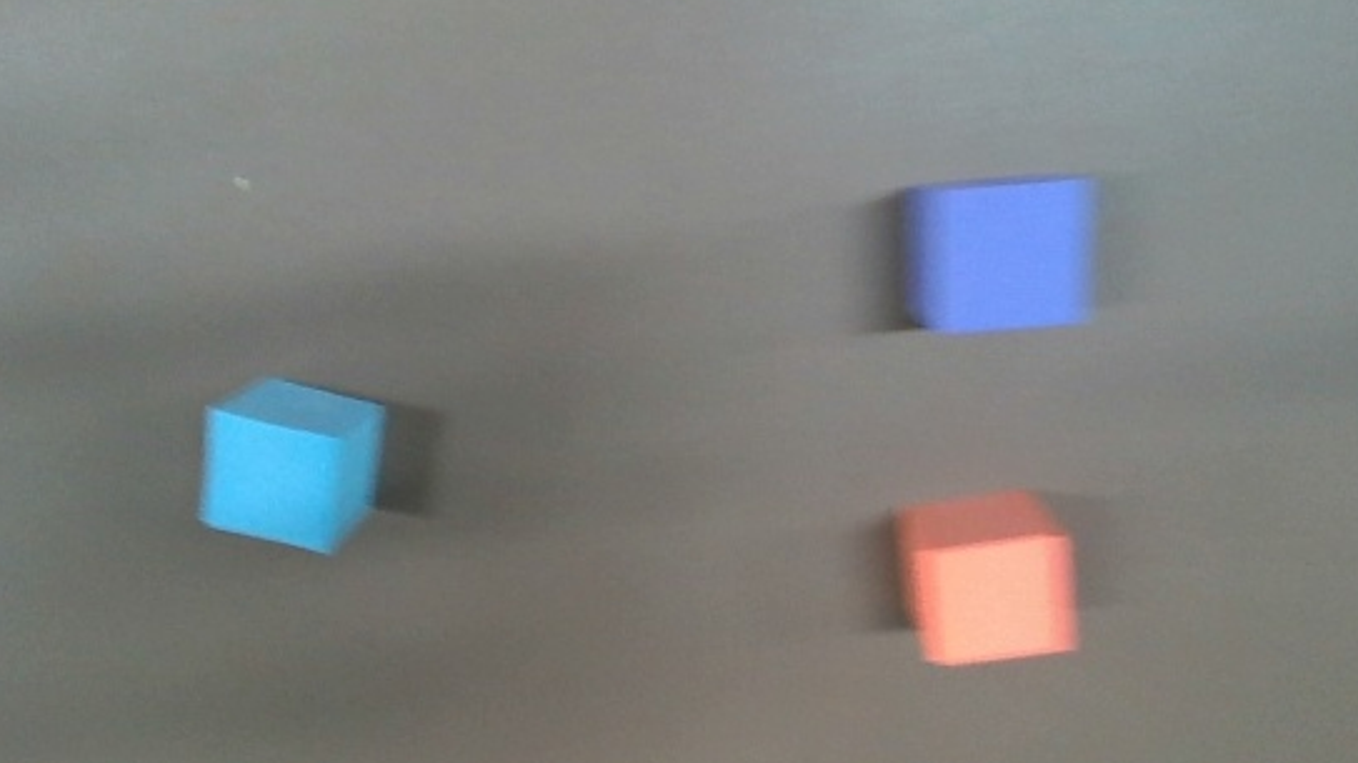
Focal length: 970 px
If you guide a person sharing the camera's view toward the orange block seen at (991, 581) by clock directions, with 12 straight ahead, is it closer to 3 o'clock or 9 o'clock?
=> 3 o'clock
If the picture were gradually cropped from its right side, which of the purple block seen at (1004, 253) or the sky-blue block seen at (293, 469) would survive longer?
=> The sky-blue block
In an unaltered print of this photo, which half, right or left, should you tell a friend to check for the sky-blue block seen at (293, 469)?
=> Left
Turned upside down by a half turn, would the image show the orange block seen at (991, 581) in its left half?
=> Yes
Which of the image's two halves, right or left, should you print if you want the purple block seen at (1004, 253) in the print?
=> Right
